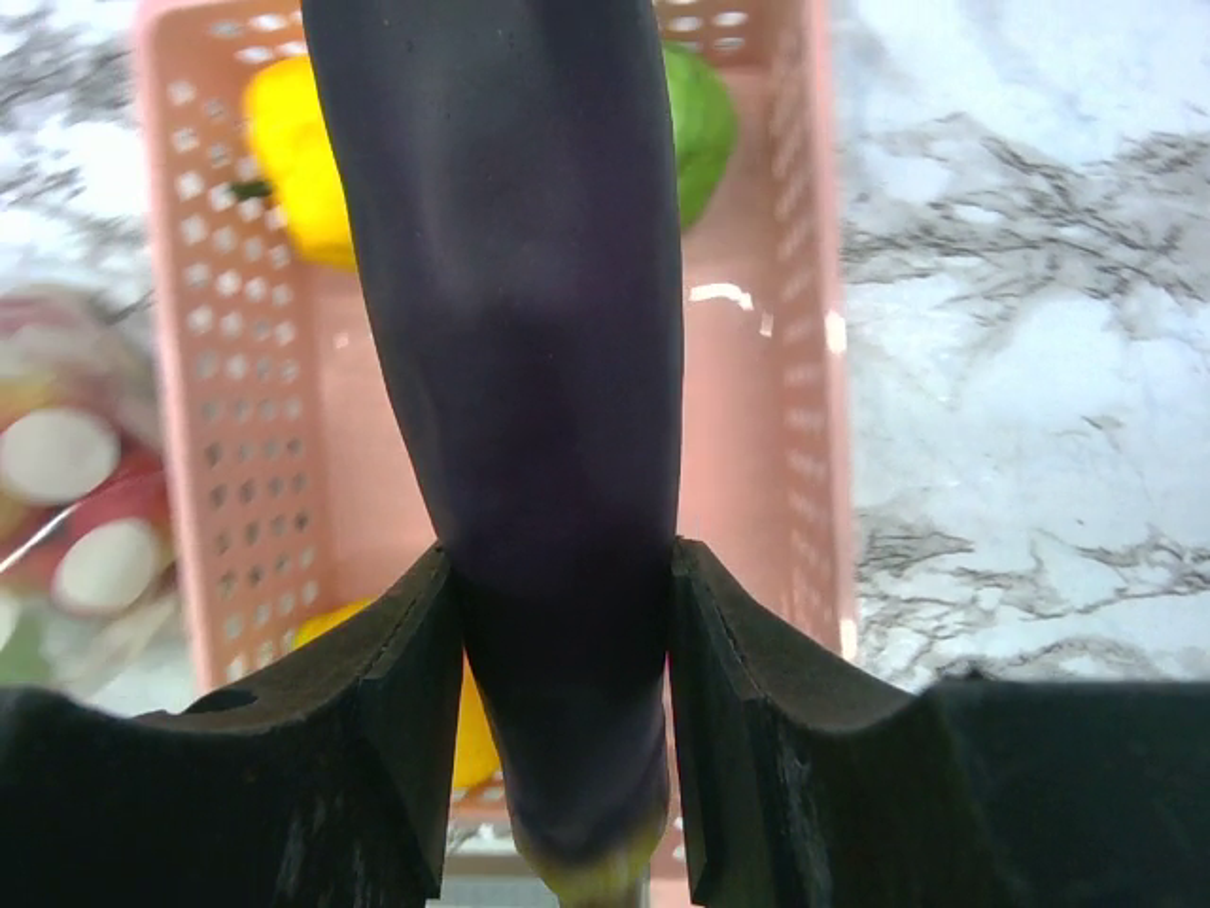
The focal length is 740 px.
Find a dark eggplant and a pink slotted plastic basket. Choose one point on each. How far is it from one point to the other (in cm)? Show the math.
Dark eggplant: at (501, 127), depth ≈ 8.4 cm
Pink slotted plastic basket: at (299, 511), depth ≈ 29.7 cm
Gap across the image ≈ 12.7 cm
Depth gap = 29.7 − 8.4 = 21.3 cm
Total distance = √(gap across the image² + depth gap²) = √(12.7² + 21.3²) = 24.8 cm
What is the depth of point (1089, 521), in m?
0.282
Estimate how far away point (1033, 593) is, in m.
0.287
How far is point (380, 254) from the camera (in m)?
0.094
